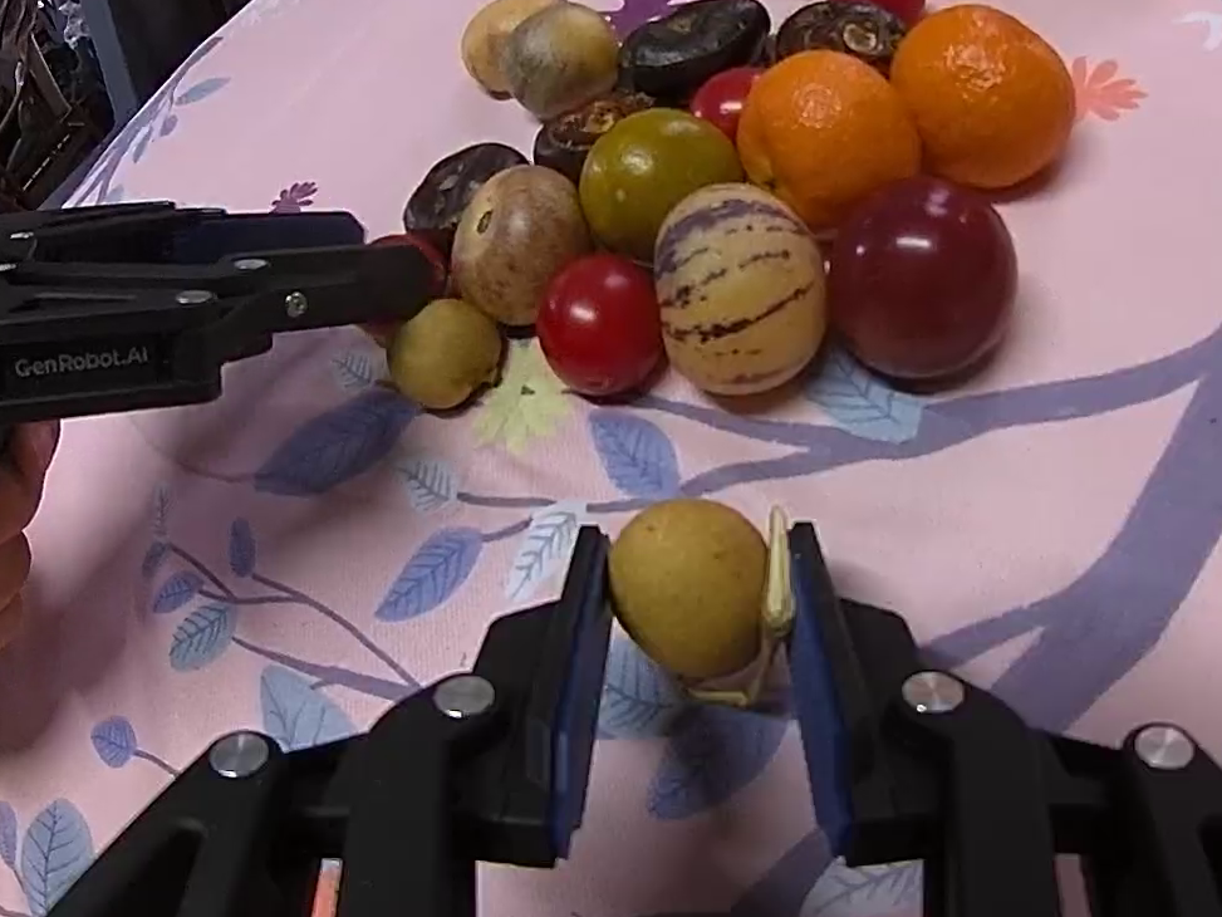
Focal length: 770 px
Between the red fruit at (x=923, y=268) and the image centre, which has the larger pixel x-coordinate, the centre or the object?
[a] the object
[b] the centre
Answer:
a
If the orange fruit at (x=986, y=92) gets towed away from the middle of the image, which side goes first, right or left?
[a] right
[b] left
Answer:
a
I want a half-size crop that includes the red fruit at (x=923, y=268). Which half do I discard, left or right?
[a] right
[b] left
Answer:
b
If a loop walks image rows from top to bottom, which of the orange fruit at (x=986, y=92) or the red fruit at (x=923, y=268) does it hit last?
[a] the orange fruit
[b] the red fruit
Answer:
b
